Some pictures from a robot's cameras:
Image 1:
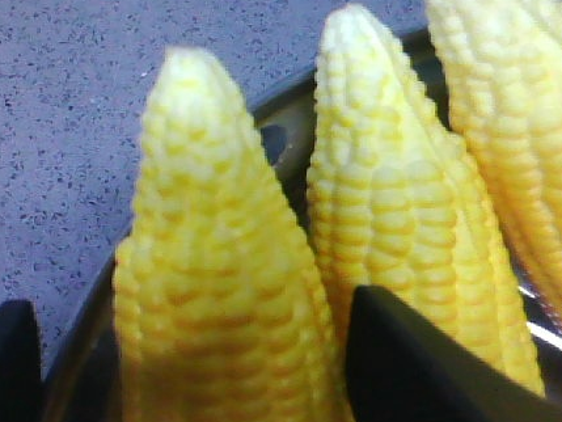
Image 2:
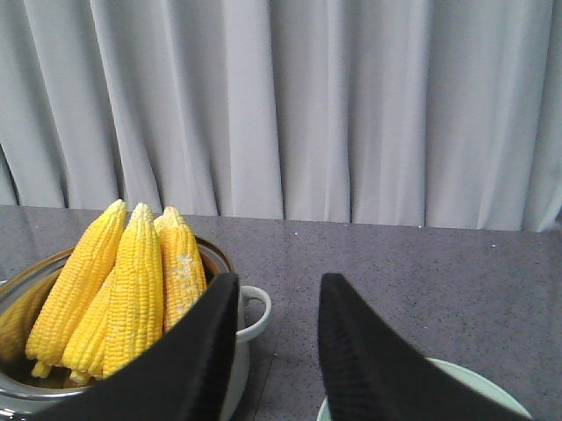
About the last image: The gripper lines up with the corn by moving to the left.
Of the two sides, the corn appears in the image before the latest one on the right.
